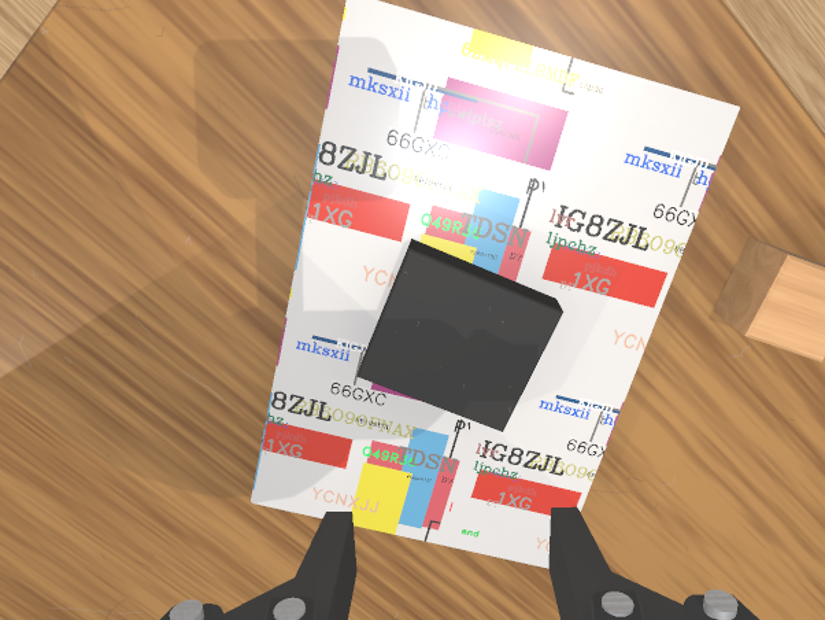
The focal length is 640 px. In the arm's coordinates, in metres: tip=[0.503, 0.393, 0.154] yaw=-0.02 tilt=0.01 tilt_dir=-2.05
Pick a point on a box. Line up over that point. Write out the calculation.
Box: pixel (459, 336)
Where the gripper would land: (449, 303)
Error right in the picture ≈ 0.004 m
Error up in the picture ≈ -0.015 m
Picture right, in the arm's axes = (cos(yaw), sin(yaw)) = (cos(-0.02), sin(-0.02)) = (1.000, -0.020)
Picture up, in the arm's axes = (-sin(yaw), cos(yaw)) = (0.020, 1.000)
Move = error right × picture right + error up × picture up = 0.004 × (1.000, -0.020) + (-0.015) × (0.020, 1.000) = (0.004, -0.015) m
New position = tip + move = (0.503, 0.393) + (0.004, -0.015) = (0.507, 0.378) m
Length of the move = √(0.004² + (-0.015)²) = 0.016 m
Lined up before the move (within 0.02 m)? 0.016 < 0.02, so yes
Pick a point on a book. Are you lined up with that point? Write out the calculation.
Book: pixel (507, 203)
Where the gripper would land: (449, 303)
Error right in the picture ≈ 0.026 m
Error up in the picture ≈ 0.039 m
Picture right, in the arm's axes = (cos(yaw), sin(yaw)) = (cos(-0.02), sin(-0.02)) = (1.000, -0.020)
Picture up, in the arm's axes = (-sin(yaw), cos(yaw)) = (0.020, 1.000)
Move = error right × picture right + error up × picture up = 0.026 × (1.000, -0.020) + 0.039 × (0.020, 1.000) = (0.027, 0.038) m
New position = tip + move = (0.503, 0.393) + (0.027, 0.038) = (0.530, 0.431) m
Length of the move = √(0.027² + 0.038²) = 0.047 m
Lined up (within 0.02 m)? 0.047 ≥ 0.02, so no
